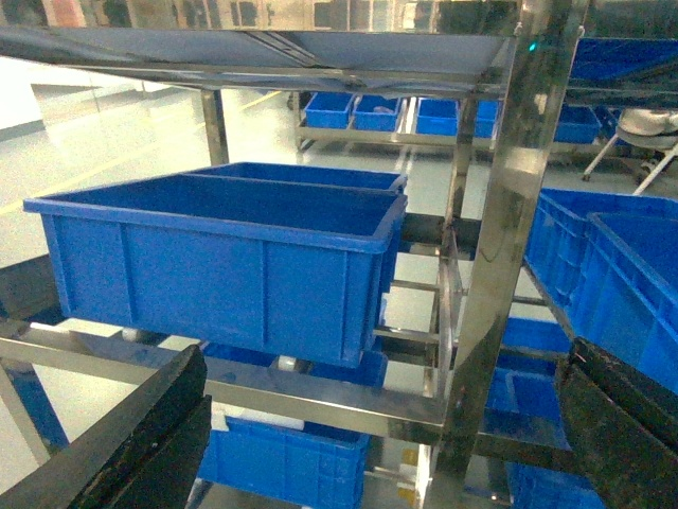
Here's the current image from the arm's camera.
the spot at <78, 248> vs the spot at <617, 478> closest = spot at <617, 478>
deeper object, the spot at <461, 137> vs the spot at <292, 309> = spot at <461, 137>
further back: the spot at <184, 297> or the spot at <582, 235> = spot at <582, 235>
